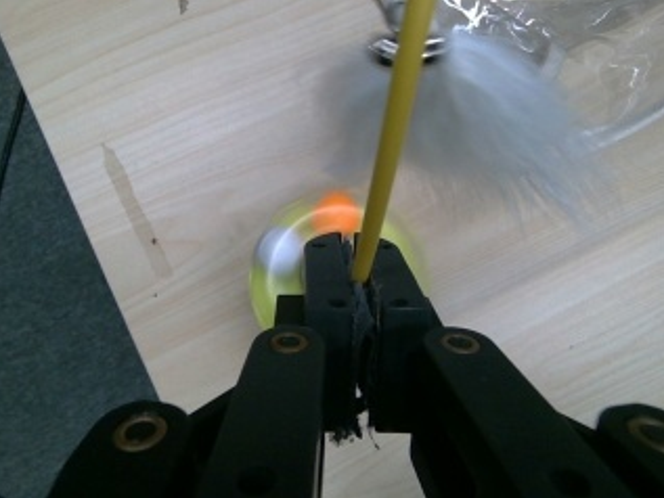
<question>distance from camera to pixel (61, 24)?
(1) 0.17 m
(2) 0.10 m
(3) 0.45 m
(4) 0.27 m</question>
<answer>4</answer>
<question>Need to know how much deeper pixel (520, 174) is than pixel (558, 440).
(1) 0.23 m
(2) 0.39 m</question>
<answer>1</answer>
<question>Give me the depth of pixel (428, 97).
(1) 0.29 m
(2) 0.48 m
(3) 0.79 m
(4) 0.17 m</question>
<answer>1</answer>
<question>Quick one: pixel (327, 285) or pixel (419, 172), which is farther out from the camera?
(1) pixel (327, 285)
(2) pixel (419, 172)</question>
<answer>2</answer>
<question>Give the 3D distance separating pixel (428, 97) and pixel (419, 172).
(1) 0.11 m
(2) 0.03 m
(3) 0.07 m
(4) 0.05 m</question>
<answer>4</answer>
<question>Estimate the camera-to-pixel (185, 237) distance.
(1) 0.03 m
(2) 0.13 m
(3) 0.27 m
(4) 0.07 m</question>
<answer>3</answer>
